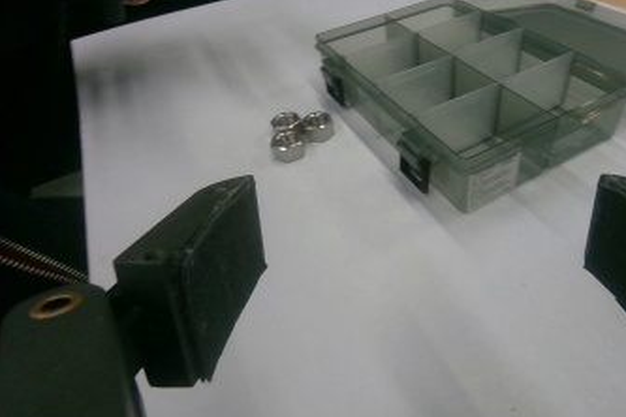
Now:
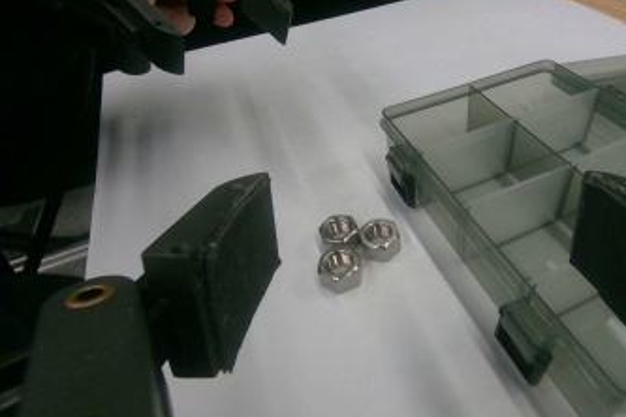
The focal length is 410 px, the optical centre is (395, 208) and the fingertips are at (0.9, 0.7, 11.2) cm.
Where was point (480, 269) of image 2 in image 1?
[392, 136]
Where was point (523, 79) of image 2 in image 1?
[430, 12]
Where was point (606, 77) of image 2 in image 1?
[499, 11]
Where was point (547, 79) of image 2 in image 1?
[450, 12]
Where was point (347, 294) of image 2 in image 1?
[294, 163]
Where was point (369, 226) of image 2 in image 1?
[309, 116]
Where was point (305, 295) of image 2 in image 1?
[262, 166]
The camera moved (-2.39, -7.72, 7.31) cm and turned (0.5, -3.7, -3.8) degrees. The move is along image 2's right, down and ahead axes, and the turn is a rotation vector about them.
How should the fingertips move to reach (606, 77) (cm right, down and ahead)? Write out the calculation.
In image 1: (499, 11)
Lens distortion: small
With the camera's turn undone = (499, 11) rotated by (-0.5, 3.7, 3.8) degrees = (540, 20)
Shift in x = 540 - 606 = -66 px
Pixels from centre = 540 - 395 = 145 px
Depth = (focal length · move right - pixels from centre · move ahead) / shift = (410 · (-2.39) - 145 · 7.31) / (-66) = (-979.9 - 1059.95) / (-66) = -2039.85 / (-66) = 30.9 cm
Right of the camera = (x - centre x) · depth / focal length = (606 - 395) · 30.9 / 410 = 15.9 cm
Down from the camera = (y - centre y) · depth / focal length = (77 - 208) · 30.9 / 410 = -9.9 cm
Offset = (right, down, depth) - fingertips = (15.9, -9.9, 30.9) - (0.9, 0.7, 11.2) = (15.0, -10.6, 19.7) cm
If I closed now, would that point be between the fingertips? no
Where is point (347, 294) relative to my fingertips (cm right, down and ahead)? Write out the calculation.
In image 1: (294, 163)
Lens distortion: small
With the camera's turn undone = (294, 163) rotated by (-0.5, 3.7, 3.8) degrees = (325, 162)
Shift in y = 162 - 294 = -132 px
Pixels from centre = 162 - 208 = -46 px
Depth = (focal length · move down - pixels from centre · move ahead) / shift = (410 · (-7.72) - (-46) · 7.31) / (-132) = (-3165.2 - (-336.26)) / (-132) = -2828.94 / (-132) = 21.4 cm
Right of the camera = (x - centre x) · depth / focal length = (347 - 395) · 21.4 / 410 = -2.5 cm
Down from the camera = (y - centre y) · depth / focal length = (294 - 208) · 21.4 / 410 = 4.5 cm
Offset = (right, down, depth) - fingertips = (-2.5, 4.5, 21.4) - (0.9, 0.7, 11.2) = (-3.4, 3.8, 10.2) cm
If I closed now, would that point be between the fingertips? no
